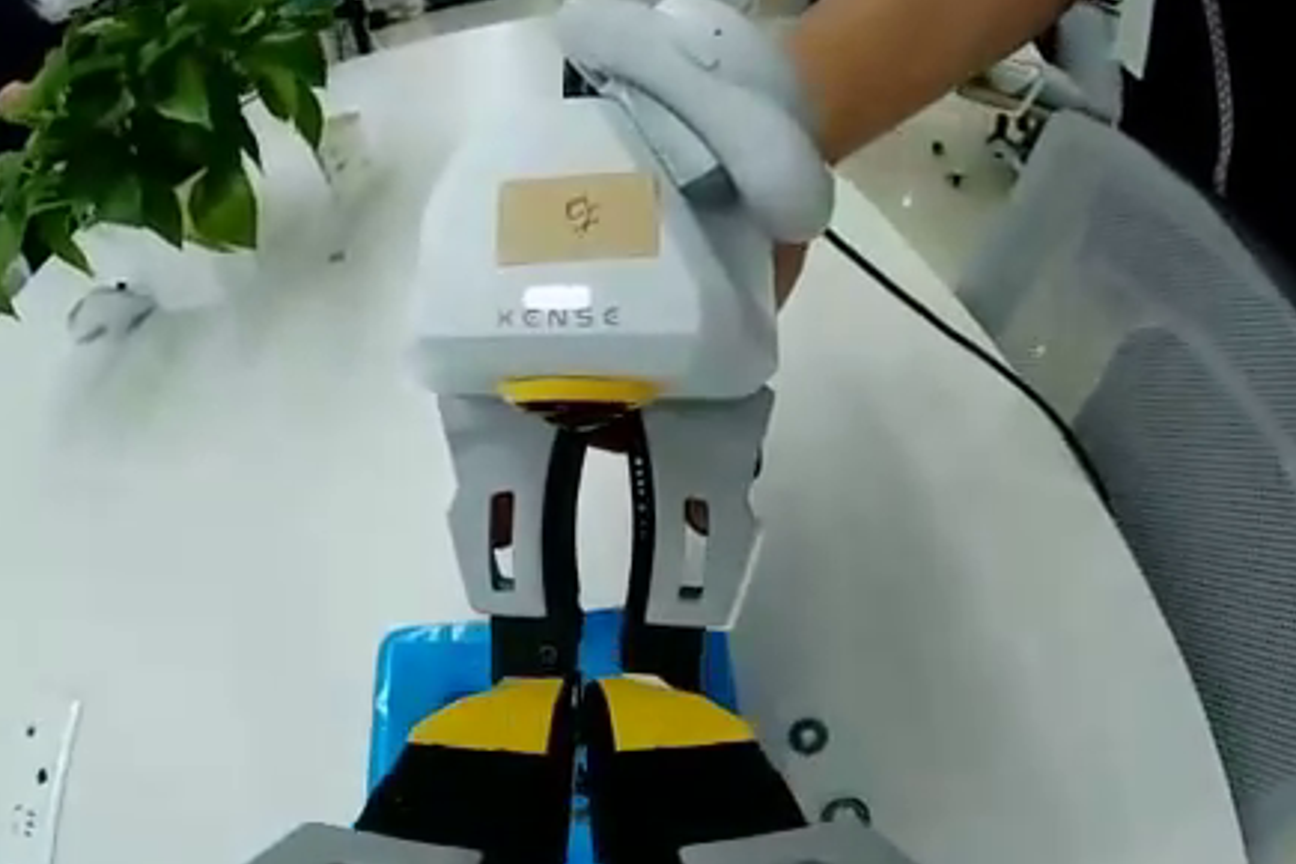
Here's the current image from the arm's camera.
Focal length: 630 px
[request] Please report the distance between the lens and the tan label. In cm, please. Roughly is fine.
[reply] Approximately 10 centimetres.
